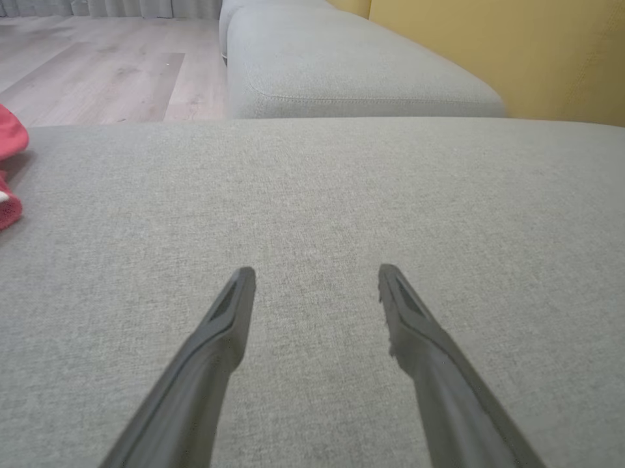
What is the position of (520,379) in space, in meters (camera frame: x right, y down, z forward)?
(0.100, 0.070, 0.146)

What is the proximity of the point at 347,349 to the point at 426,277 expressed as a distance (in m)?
0.068

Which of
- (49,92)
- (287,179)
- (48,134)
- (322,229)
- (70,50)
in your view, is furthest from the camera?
(70,50)

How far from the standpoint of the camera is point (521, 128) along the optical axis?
0.399 metres

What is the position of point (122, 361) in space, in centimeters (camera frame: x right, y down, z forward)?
(-8.5, 5.7, 13.8)

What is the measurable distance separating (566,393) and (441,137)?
0.889ft

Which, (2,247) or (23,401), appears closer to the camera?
(23,401)

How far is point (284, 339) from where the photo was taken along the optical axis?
15.1 cm

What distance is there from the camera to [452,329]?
0.529ft

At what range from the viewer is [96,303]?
0.158m

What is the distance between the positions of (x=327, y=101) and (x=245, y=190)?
40.2 cm

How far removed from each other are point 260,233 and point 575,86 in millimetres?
731

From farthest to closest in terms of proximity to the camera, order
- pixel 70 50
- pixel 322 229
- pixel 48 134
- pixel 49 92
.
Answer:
pixel 70 50 > pixel 49 92 > pixel 48 134 > pixel 322 229

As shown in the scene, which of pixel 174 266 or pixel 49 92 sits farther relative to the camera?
pixel 49 92

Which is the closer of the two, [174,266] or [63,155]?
[174,266]

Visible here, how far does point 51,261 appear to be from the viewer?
177mm

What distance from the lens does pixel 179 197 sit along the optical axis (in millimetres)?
227

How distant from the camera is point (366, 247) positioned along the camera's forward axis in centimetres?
20.0

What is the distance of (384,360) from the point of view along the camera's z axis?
148 mm

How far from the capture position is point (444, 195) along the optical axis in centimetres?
24.9

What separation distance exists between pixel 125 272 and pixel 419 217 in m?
0.190

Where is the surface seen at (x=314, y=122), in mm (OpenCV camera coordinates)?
(2, -124, 359)

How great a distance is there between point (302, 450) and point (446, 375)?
85mm
